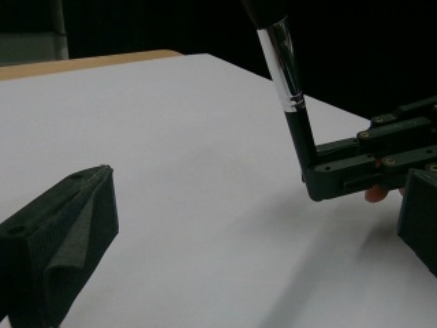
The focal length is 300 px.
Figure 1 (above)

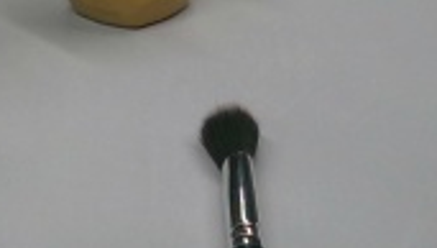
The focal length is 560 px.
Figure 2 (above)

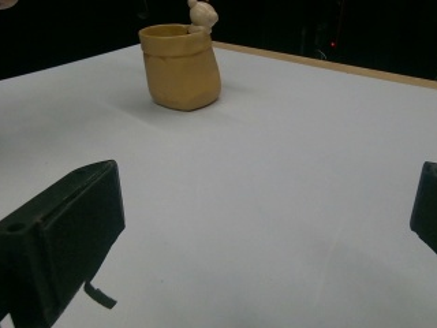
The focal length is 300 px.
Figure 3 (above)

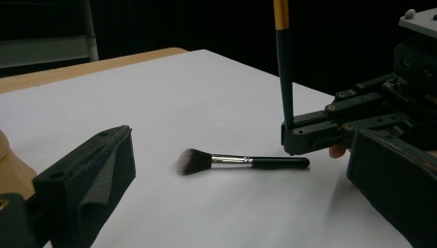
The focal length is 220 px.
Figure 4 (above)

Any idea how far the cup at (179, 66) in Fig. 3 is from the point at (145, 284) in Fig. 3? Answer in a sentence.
I'd say 8.6 in.
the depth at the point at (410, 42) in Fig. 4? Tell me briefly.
Looks like 6.5 in.
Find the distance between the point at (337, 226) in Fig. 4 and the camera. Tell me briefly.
Estimated at 8.2 in.
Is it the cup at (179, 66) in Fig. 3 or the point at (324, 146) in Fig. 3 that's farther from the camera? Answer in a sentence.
The farther one is the cup at (179, 66) in Fig. 3.
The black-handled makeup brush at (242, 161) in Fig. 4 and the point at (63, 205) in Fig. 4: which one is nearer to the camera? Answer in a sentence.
That would be the point at (63, 205) in Fig. 4.
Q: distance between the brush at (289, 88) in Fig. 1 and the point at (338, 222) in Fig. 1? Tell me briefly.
approx 5.7 in
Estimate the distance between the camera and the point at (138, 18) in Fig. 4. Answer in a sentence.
The depth is 81.4 in.
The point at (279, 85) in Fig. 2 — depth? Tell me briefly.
Around 11.3 in.
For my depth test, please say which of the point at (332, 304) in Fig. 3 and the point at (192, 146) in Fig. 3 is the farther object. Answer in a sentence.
The point at (192, 146) in Fig. 3 is deeper.
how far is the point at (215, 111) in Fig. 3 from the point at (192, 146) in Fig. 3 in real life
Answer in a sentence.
I get 2.9 in.
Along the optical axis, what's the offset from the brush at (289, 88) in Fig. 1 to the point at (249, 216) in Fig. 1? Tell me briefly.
By about 3.3 in.
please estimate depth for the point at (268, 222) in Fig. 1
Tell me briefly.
Roughly 9.1 in.
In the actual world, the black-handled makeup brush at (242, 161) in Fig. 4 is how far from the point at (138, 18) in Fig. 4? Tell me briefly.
approx 87.7 in
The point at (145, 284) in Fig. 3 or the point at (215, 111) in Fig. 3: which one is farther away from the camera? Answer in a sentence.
The point at (215, 111) in Fig. 3 is more distant.
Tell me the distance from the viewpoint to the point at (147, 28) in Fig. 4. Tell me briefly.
85.4 in from the camera.
